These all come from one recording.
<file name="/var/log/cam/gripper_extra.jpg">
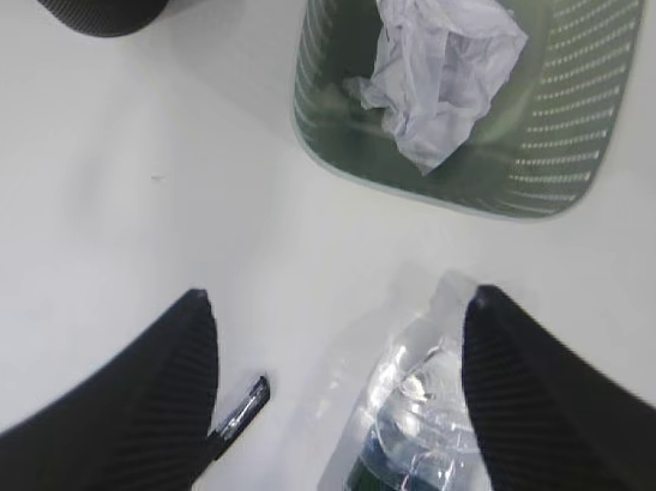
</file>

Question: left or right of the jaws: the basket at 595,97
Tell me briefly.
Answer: Right, no doubt.

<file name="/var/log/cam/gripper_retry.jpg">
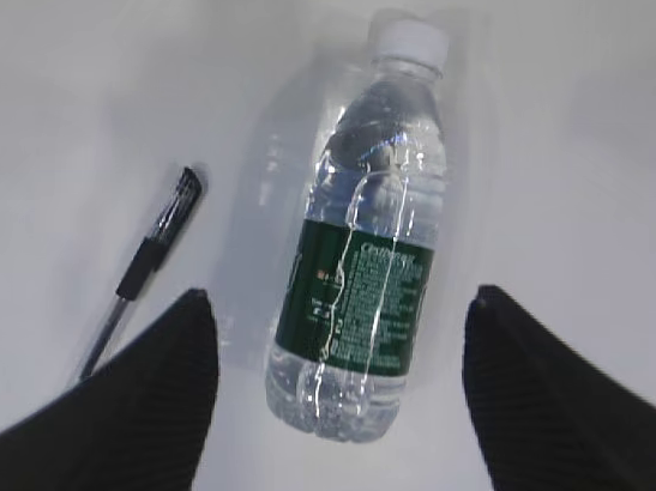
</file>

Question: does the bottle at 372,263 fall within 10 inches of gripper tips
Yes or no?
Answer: yes

